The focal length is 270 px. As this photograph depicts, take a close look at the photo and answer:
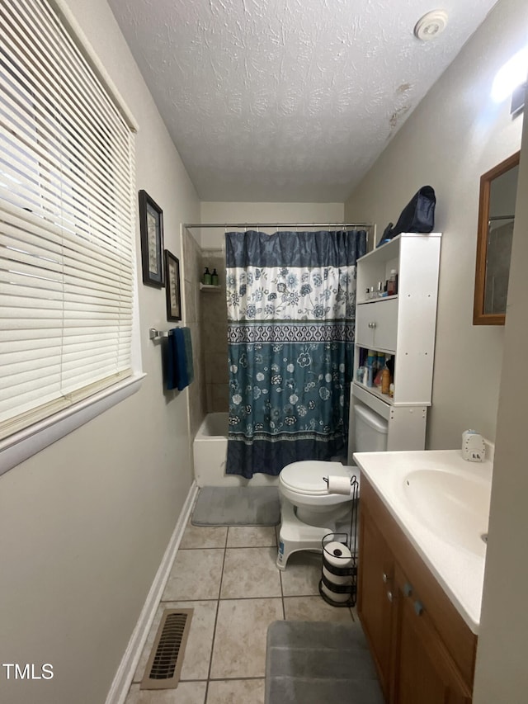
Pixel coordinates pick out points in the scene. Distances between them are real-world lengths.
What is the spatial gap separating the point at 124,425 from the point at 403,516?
97 cm

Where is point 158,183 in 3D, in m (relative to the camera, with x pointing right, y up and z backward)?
(-0.56, 0.89, -1.43)

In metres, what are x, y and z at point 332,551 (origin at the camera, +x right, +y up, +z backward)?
(0.34, -0.97, -1.32)

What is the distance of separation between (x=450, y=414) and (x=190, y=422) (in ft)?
5.32

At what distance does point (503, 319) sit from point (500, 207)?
385 mm

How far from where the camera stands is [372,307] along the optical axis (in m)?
1.56

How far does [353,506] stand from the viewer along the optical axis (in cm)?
139

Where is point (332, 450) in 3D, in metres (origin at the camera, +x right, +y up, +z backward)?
(0.54, -0.78, -2.15)

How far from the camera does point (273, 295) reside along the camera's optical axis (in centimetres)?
201

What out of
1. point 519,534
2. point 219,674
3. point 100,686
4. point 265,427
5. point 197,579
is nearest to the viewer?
point 519,534

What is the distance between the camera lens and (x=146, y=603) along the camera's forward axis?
119cm

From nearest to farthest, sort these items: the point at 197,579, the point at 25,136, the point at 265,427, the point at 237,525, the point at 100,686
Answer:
1. the point at 25,136
2. the point at 100,686
3. the point at 197,579
4. the point at 237,525
5. the point at 265,427

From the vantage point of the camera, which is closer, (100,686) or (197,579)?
(100,686)

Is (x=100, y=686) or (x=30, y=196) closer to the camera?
(x=30, y=196)

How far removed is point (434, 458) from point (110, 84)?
172 cm

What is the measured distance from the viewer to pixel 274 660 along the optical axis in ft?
3.49

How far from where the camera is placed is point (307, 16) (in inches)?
37.8

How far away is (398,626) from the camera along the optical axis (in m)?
0.76

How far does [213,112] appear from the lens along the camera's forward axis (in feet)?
4.61

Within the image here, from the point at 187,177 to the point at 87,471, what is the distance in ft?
6.76

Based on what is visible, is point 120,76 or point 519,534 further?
point 120,76

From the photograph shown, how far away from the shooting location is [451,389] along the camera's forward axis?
1.19 meters

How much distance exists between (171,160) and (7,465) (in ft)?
5.73
